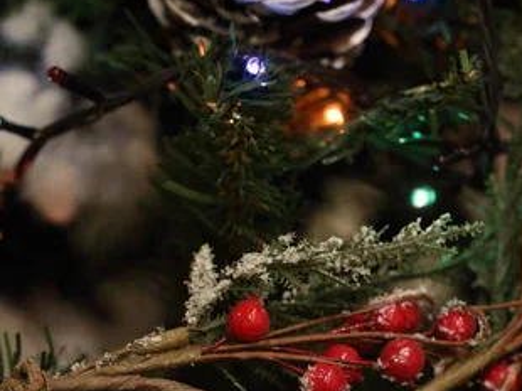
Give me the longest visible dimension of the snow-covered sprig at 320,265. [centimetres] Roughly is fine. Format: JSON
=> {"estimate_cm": 7}
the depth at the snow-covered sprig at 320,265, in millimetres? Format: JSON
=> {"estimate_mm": 394}
